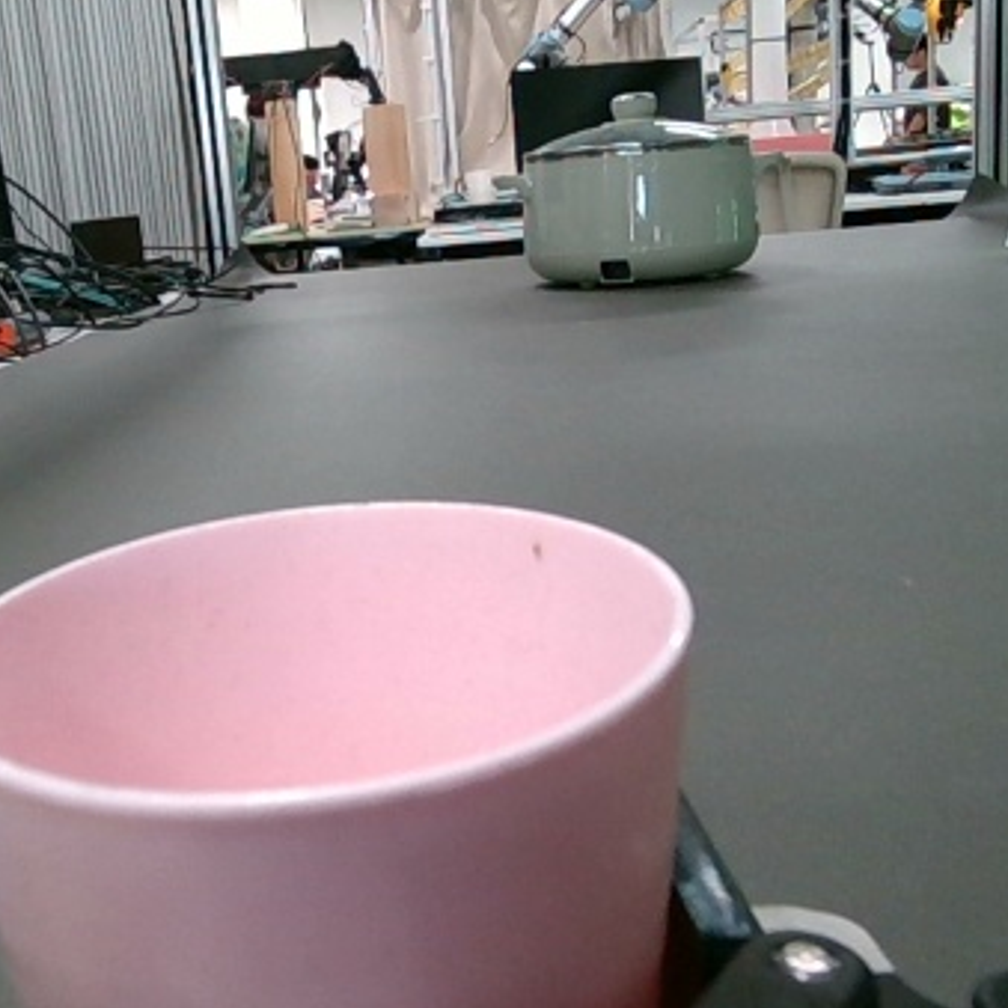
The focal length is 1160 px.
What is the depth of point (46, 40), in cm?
295.2
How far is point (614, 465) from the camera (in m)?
0.483
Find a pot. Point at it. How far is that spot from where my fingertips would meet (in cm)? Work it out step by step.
Where the fingertips would meet: pixel (294, 861), depth: about 16.4 cm
Pot: pixel (637, 197), depth: about 113.1 cm
Ahead = object depth - fingertip depth = 113.1 - 16.4 = 96.7 cm
Right of the fingertips: about 27.7 cm
Down from the fingertips: about -28.6 cm
Total distance = sqrt(ahead^2 + right^2 + down^2) = sqrt(96.7^2 + 27.7^2 + (-28.6)^2) = 104.6 cm
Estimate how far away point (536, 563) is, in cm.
13.9
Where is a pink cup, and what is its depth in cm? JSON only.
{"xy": [453, 851], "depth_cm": 9.5}
